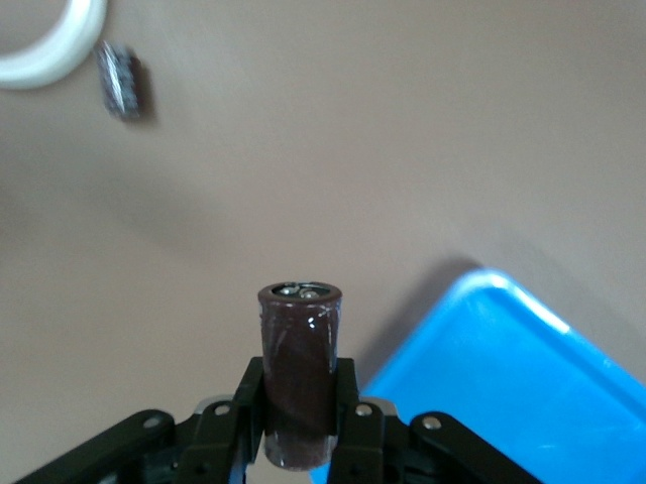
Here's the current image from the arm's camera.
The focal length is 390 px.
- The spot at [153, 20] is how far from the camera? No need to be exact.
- Looks like 13 inches.
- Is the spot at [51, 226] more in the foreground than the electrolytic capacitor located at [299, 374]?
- no
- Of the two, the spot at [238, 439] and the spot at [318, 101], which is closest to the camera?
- The spot at [238, 439] is the nearer one.
